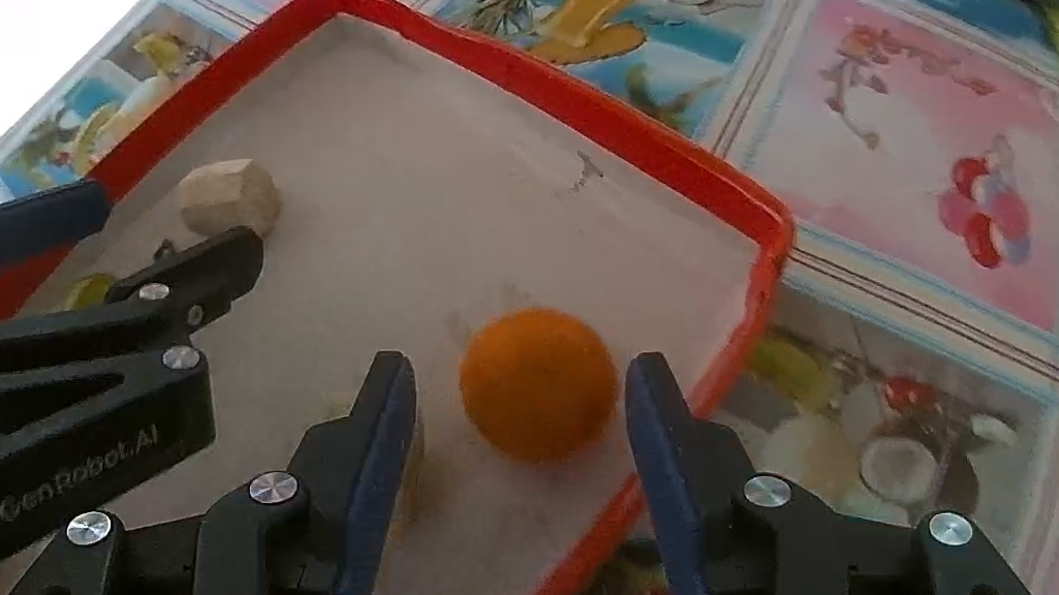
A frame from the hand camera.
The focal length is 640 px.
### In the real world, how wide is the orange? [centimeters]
3.5 cm

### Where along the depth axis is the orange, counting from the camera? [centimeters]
13.6 cm

